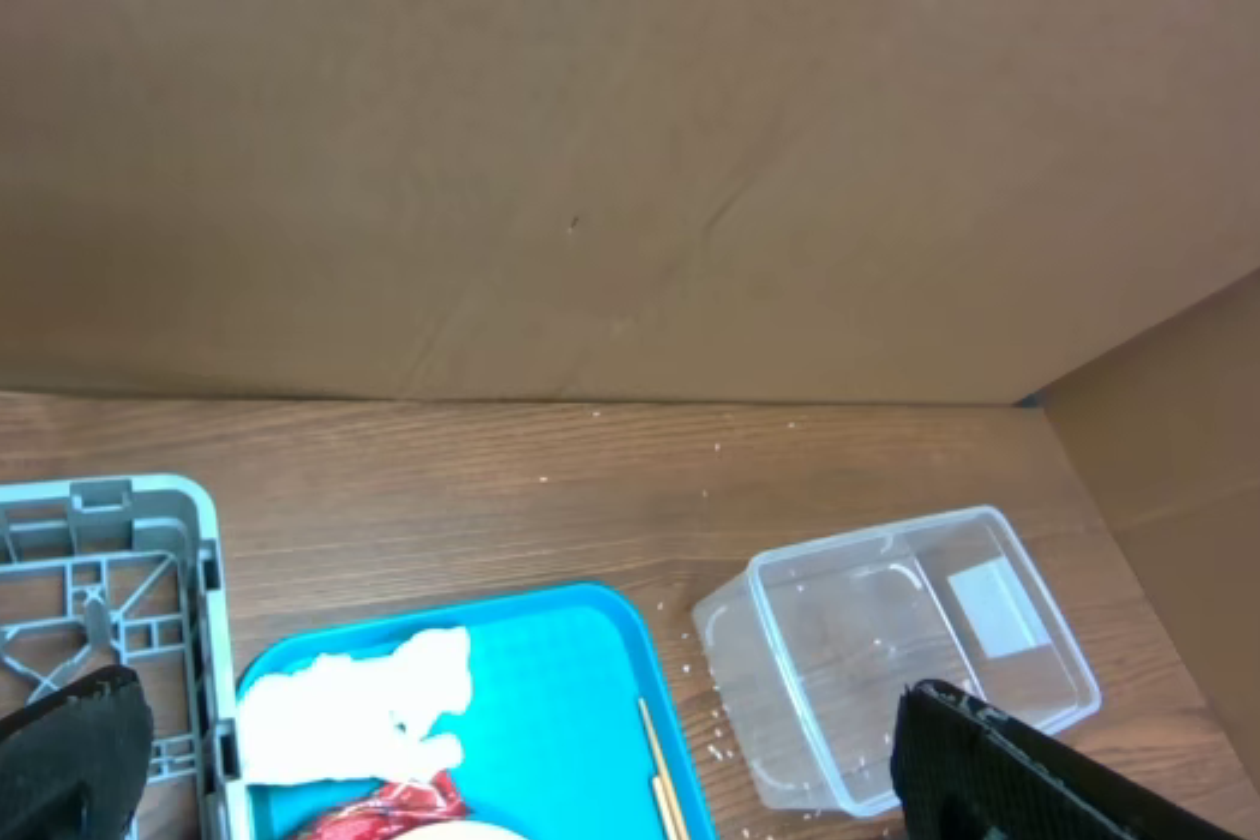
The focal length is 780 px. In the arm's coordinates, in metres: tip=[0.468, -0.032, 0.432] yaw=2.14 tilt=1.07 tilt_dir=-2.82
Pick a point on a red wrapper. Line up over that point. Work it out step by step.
Red wrapper: pixel (404, 812)
Going straight down, the gripper lands: below the picture
Offset right in the picture ≈ 0.103 m
Offset up in the picture ≈ 0.031 m
Picture right, in the arm's axes = (cos(yaw), sin(yaw)) = (cos(2.14), sin(2.14)) = (-0.539, 0.842)
Picture up, in the arm's axes = (-sin(yaw), cos(yaw)) = (-0.842, -0.539)
Move = offset right * picture right + offset up * picture up = 0.103 * (-0.539, 0.842) + 0.031 * (-0.842, -0.539) = (-0.082, 0.070) m
New position = tip + move = (0.468, -0.032) + (-0.082, 0.070) = (0.386, 0.038) m
Distance to move = sqrt((-0.082)^2 + 0.070^2) = 0.108 m
Lined up before moving (within 0.02 m)? 0.108 >= 0.02, so no
